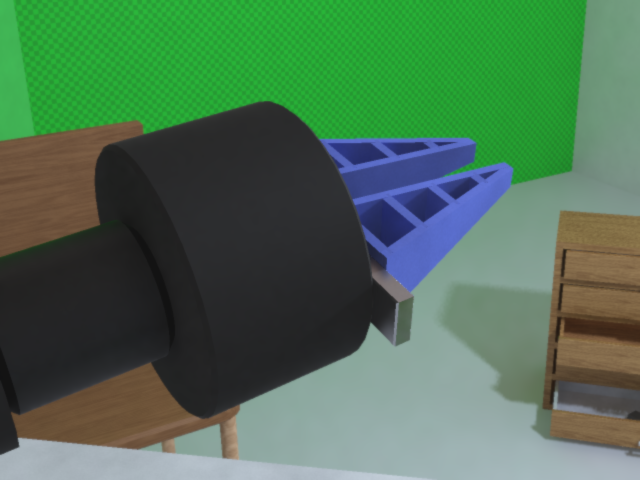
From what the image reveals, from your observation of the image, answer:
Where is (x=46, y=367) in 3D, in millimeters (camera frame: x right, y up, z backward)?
(-69, -32, -222)

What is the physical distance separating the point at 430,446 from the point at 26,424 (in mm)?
1017

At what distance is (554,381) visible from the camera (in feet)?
7.576

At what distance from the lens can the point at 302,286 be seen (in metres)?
0.230

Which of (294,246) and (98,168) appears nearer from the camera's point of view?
(294,246)

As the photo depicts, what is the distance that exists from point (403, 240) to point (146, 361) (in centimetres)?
8.0

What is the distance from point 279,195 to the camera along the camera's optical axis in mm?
230

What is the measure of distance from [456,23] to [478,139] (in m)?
0.500

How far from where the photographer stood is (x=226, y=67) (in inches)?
117.35

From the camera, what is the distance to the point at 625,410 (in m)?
2.173

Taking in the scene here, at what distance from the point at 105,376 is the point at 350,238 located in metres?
0.076

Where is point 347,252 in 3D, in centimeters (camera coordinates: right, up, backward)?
(0.7, -0.3, -23.5)

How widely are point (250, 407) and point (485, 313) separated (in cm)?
84.3

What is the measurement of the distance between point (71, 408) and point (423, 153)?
1278 millimetres

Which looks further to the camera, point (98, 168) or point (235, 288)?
point (98, 168)

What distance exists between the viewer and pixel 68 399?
4.861 feet

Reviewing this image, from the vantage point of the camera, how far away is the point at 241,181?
0.229 m

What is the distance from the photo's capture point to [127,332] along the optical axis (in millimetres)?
231

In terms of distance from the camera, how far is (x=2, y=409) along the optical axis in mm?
212

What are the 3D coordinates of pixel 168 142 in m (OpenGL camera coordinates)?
(-0.041, 0.026, -0.237)
